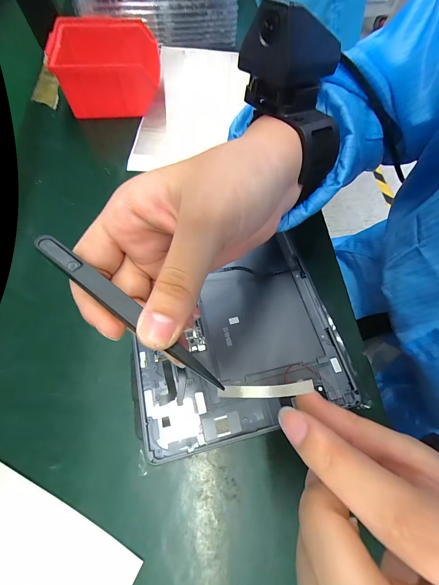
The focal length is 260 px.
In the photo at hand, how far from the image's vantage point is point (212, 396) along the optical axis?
7.97 inches

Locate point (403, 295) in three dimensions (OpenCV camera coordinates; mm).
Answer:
(166, 3, 233)

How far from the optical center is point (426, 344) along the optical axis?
0.673 feet

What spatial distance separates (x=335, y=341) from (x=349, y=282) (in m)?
0.236

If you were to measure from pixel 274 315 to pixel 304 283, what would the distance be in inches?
1.76

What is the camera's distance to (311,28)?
5.30 inches

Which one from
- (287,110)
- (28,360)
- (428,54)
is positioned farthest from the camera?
(28,360)

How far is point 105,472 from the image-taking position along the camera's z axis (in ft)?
0.667

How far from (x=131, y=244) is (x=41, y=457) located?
19.6 cm

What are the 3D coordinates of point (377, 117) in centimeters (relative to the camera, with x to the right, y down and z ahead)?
(13.7, -15.2, 22.3)

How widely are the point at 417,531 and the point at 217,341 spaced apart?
16.3cm

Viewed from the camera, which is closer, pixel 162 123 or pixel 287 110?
pixel 287 110

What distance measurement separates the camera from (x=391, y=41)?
0.199 meters

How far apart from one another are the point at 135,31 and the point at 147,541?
0.581 meters

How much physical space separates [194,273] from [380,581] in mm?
109

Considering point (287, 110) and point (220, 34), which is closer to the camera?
point (287, 110)

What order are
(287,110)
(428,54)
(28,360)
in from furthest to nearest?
(28,360) > (428,54) > (287,110)

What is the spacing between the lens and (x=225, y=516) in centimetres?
19.3

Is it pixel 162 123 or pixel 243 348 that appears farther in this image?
pixel 162 123

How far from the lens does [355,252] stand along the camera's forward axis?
41.5cm

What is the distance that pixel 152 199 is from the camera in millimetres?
120

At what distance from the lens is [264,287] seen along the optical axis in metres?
0.245

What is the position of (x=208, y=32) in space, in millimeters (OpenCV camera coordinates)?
(-19, -445, 442)
